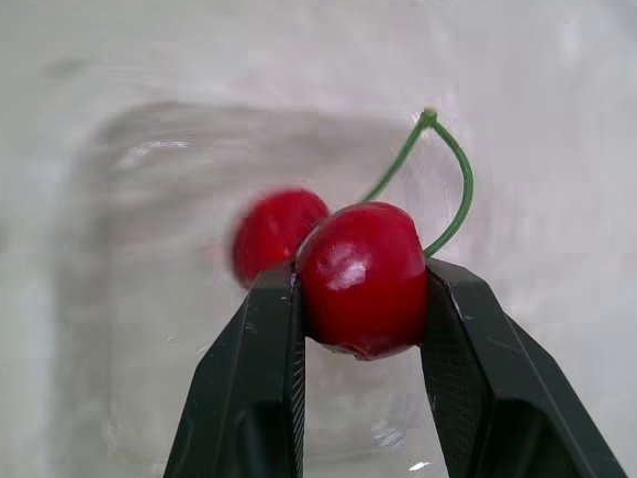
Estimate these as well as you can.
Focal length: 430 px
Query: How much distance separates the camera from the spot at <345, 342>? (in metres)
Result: 0.082 m
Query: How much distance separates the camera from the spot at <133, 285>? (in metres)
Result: 0.132 m
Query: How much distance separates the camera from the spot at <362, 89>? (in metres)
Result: 0.152 m
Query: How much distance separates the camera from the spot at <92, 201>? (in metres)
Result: 0.129 m
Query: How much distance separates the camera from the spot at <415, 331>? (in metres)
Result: 0.084 m
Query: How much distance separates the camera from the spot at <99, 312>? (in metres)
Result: 0.130 m
